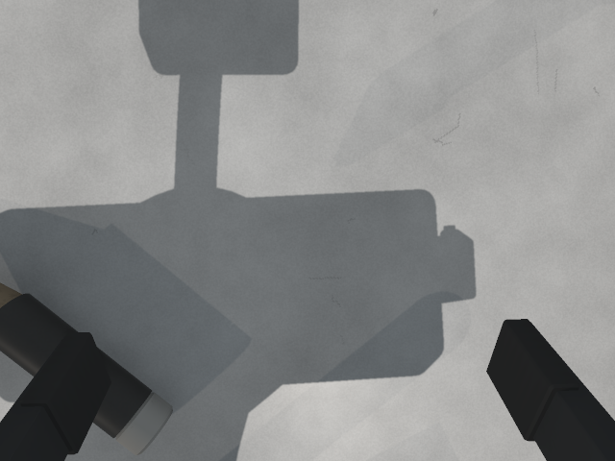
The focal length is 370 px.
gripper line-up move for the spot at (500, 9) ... right: 80 mm, then up: 80 mm
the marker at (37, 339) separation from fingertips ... 91 mm
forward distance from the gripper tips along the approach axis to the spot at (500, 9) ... 96 mm
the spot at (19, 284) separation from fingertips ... 114 mm
